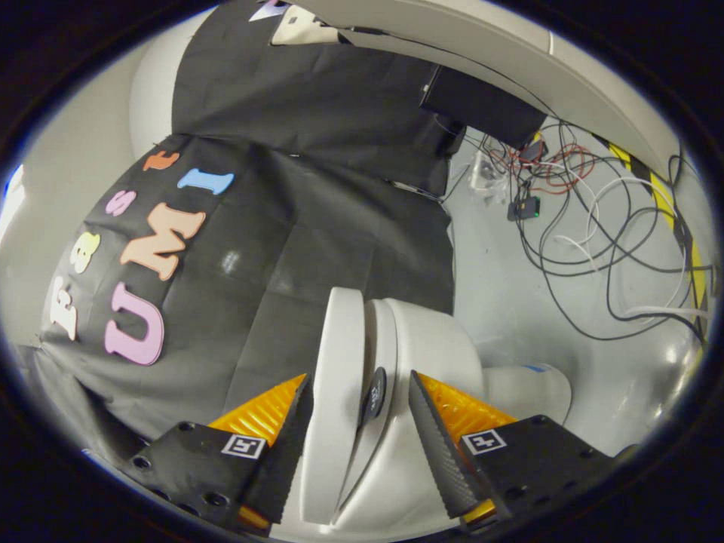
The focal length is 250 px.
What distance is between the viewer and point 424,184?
116.0 centimetres

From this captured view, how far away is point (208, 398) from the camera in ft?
1.765

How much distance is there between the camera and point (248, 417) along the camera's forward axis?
7.6cm

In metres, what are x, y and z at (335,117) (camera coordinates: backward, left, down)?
(-0.939, 0.123, -0.831)

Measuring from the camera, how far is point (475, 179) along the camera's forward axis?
719 millimetres

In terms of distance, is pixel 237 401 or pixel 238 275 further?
pixel 238 275

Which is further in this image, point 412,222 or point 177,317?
point 412,222

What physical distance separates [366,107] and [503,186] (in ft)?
2.374

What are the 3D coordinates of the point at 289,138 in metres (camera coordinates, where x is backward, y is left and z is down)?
(-1.054, 0.367, -0.784)

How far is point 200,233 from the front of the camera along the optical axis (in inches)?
30.84

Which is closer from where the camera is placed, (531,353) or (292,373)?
(531,353)

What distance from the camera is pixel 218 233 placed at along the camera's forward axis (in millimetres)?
804

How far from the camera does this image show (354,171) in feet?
3.685

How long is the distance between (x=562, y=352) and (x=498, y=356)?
0.213 m

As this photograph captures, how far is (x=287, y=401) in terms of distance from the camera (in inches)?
3.73

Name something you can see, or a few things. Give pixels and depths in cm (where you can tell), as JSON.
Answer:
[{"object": "pale floor", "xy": [516, 302], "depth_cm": 51.0}, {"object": "yellow-and-black striped strip", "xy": [667, 206]}, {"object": "white bowl", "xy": [449, 354]}, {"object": "black cloth wall", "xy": [298, 249], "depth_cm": 85.5}, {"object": "seat", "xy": [384, 339]}, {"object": "toilet lid", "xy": [337, 392]}]

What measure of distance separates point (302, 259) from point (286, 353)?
36.4cm

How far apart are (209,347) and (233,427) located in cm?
72.2
